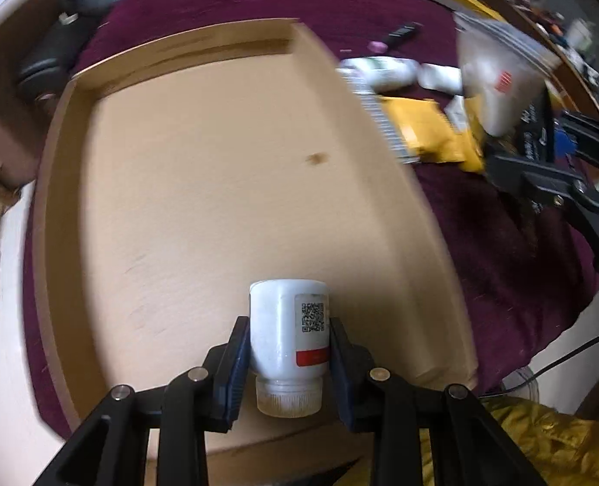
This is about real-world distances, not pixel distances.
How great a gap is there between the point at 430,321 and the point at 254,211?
136 millimetres

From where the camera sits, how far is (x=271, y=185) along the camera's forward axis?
0.174 meters

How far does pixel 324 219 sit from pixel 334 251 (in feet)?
0.073

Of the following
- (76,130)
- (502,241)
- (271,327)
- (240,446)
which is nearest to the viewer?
(271,327)

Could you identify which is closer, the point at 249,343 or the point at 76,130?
the point at 249,343

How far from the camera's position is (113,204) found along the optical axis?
0.147m

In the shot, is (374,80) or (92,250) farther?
(374,80)

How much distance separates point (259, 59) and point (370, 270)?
214 mm

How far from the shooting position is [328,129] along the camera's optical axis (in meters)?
0.196

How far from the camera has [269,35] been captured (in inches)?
7.55

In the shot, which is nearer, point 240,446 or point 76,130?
point 240,446

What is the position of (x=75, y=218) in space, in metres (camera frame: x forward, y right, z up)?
(0.135, -0.155, 0.019)

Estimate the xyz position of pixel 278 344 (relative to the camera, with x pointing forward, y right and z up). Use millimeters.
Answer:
(96, -8, -39)

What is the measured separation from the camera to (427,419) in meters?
0.065

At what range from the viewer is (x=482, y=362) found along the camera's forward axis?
0.544 feet

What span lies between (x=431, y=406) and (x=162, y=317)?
0.483ft

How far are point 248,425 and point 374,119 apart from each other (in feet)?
0.705

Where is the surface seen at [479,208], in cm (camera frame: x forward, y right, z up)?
(20.4, 16.7, 3.4)

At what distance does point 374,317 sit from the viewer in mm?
161

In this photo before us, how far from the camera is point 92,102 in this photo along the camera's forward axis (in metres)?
0.167

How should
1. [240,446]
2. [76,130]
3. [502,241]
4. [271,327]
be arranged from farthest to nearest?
[502,241] → [76,130] → [240,446] → [271,327]

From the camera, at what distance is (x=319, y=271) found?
16.5 centimetres

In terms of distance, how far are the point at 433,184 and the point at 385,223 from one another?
0.069 m
